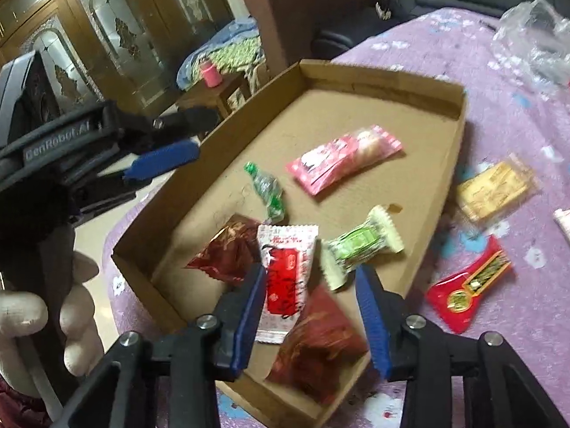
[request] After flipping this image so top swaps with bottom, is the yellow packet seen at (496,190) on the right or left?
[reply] Right
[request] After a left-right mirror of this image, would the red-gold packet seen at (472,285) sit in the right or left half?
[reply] Left
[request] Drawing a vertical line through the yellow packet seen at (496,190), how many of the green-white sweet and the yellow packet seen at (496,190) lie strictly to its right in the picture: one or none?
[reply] None
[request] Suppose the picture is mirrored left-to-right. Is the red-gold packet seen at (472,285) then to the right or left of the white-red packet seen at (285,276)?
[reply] Left
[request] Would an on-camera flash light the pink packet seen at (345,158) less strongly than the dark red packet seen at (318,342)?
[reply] Yes
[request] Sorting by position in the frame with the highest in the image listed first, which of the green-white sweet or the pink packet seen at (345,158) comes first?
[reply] The pink packet
